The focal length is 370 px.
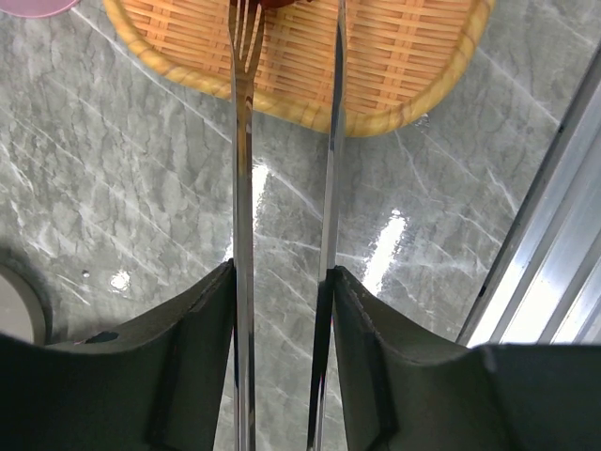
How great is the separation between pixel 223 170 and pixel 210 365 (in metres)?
0.147

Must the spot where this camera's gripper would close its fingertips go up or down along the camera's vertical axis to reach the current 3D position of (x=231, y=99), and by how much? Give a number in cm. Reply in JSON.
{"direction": "up", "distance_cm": 8.6}

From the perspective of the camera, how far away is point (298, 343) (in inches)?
10.00

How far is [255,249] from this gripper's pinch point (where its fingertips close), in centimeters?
9.3

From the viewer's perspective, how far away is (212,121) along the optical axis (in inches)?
8.76

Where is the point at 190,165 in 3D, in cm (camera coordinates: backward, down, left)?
(-23.0, -3.9, 6.8)

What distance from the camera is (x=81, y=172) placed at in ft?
0.783

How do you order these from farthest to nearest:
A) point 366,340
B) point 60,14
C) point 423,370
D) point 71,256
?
point 71,256, point 60,14, point 366,340, point 423,370

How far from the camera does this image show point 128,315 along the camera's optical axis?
0.859ft

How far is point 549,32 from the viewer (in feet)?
0.635

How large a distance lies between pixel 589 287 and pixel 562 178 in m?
0.072

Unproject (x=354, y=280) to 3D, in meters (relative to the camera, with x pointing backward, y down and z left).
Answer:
(-0.122, 0.017, -0.018)

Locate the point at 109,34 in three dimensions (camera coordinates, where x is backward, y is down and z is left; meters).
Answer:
(-0.216, -0.115, 0.113)

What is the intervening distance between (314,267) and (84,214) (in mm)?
159

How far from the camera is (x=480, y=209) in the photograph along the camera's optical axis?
8.65 inches

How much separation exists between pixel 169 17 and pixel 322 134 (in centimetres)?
10.4

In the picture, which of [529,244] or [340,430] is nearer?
[529,244]

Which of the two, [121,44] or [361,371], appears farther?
[121,44]

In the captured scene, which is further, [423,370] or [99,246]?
[99,246]

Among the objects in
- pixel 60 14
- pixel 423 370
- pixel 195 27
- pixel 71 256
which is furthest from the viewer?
pixel 71 256

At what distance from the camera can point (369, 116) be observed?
19.2 centimetres

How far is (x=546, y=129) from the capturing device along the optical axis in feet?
0.673

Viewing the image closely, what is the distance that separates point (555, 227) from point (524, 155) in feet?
0.159

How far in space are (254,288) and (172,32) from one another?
0.159m

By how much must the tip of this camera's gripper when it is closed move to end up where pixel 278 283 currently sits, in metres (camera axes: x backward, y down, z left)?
(-0.095, 0.019, 0.008)

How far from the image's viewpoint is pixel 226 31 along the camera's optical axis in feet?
0.640

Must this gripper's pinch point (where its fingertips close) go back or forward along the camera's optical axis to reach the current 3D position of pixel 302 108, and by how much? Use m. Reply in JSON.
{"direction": "forward", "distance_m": 0.044}
